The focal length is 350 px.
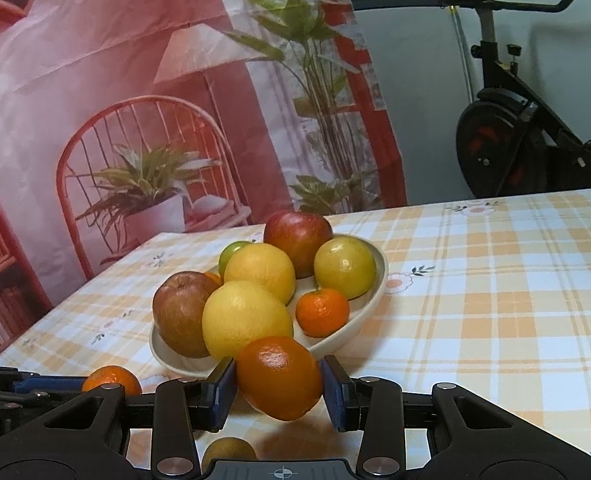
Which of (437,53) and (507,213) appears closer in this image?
(507,213)

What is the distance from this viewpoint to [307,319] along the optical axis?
0.728ft

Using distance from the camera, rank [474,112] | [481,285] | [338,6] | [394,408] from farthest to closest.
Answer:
[474,112] → [338,6] → [481,285] → [394,408]

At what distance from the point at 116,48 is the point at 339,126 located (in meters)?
0.60

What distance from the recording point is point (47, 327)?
0.42m

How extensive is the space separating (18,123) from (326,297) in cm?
76.1

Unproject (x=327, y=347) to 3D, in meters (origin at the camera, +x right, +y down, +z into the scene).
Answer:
(0.018, 0.060, 0.190)

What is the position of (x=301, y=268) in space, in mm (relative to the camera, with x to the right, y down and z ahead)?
(5, 24, 294)

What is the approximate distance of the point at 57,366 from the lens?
30.4 centimetres

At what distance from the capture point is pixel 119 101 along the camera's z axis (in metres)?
0.66

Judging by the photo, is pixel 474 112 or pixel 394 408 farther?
pixel 474 112

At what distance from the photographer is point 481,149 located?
3.892 feet

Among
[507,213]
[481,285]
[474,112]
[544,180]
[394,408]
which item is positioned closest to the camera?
[394,408]

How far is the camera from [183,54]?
2.298 feet

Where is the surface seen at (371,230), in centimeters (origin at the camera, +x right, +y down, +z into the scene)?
(8.5, -1.1, 39.1)

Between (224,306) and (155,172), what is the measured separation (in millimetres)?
620

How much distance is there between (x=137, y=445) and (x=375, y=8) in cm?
160.9

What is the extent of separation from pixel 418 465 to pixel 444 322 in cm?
10.8

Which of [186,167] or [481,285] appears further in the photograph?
[186,167]

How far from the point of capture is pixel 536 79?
1036mm

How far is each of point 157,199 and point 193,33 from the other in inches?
16.08

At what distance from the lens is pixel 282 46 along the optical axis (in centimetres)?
80.6

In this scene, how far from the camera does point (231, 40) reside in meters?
0.74
